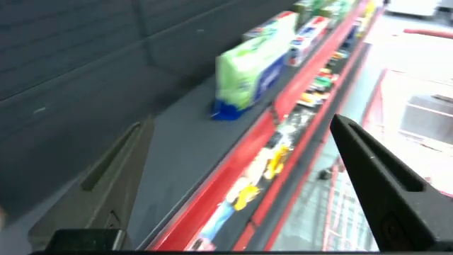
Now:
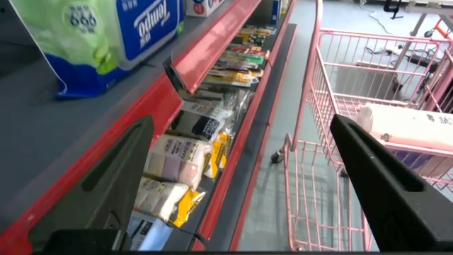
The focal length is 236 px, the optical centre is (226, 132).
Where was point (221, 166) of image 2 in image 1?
[277, 171]
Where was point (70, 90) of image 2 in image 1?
[219, 115]
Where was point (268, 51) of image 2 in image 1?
[337, 74]
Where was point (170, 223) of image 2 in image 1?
[232, 205]
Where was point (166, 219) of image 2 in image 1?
[230, 202]
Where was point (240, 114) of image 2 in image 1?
[300, 131]
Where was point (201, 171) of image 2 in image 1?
[261, 171]
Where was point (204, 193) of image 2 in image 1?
[261, 189]
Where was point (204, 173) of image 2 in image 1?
[263, 174]
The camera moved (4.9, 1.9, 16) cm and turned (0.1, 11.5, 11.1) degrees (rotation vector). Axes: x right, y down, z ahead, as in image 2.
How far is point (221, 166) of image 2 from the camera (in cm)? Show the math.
Same point in image 1: (277, 171)
Lens distortion: small
Without the rotation = (277, 171) rotated by (-0.1, -11.5, -11.1) degrees = (236, 165)
Parallax in x = 236 - 221 = 15 px
Pixels from centre = 236 - 226 = 10 px
Depth = (focal length × move right - pixels from centre × move ahead) / parallax = (236 × 4.9 - 10 × 16) / 15 = (1156.4 - 160) / 15 = 996.4 / 15 = 66.4 cm
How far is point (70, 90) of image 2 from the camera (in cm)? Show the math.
Same point in image 1: (219, 115)
Lens distortion: small
Without the rotation = (219, 115) rotated by (-0.1, -11.5, -11.1) degrees = (168, 121)
Parallax in x = 168 - 70 = 98 px
Pixels from centre = 168 - 226 = -58 px
Depth = (focal length × move right - pixels from centre × move ahead) / parallax = (236 × 4.9 - (-58) × 16) / 98 = (1156.4 - (-928)) / 98 = 2084.4 / 98 = 21.3 cm
